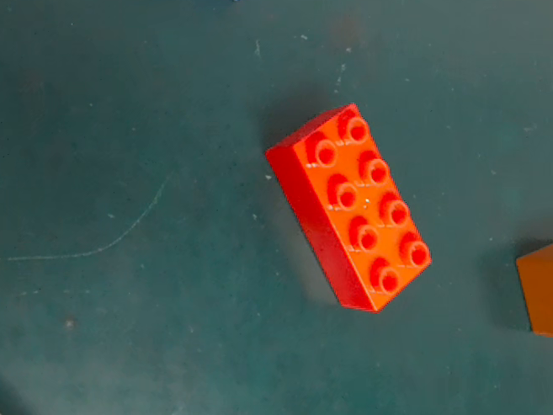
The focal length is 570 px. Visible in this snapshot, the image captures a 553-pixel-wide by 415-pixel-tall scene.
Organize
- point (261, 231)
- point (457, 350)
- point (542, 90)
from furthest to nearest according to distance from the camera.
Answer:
point (542, 90) > point (457, 350) > point (261, 231)

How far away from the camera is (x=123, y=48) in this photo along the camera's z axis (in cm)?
18.2

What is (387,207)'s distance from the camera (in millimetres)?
211

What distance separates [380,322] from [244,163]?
0.08 metres

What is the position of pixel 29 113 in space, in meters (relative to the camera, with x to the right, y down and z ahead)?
(-0.077, -0.028, 0.164)

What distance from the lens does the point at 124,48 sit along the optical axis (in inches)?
7.19

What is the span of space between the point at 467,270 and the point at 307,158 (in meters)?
0.10

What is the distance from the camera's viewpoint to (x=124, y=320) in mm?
179

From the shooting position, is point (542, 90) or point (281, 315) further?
point (542, 90)

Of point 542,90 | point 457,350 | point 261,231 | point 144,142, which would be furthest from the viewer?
point 542,90

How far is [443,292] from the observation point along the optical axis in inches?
9.99

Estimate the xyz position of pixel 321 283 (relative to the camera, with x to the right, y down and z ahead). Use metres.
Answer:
(0.014, 0.026, 0.222)

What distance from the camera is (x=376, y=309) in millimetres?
211

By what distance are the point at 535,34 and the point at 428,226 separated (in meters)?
0.11

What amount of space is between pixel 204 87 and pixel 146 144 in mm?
30

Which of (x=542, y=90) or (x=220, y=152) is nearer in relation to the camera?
(x=220, y=152)

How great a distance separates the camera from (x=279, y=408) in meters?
0.21

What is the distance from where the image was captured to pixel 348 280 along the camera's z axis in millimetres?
212

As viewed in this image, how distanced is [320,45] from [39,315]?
0.14 meters

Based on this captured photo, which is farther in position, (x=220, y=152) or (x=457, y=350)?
(x=457, y=350)

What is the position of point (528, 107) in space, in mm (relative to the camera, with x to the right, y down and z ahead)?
(109, -44, 289)

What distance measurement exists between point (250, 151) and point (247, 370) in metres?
0.07

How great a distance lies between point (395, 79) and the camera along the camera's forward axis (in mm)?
246
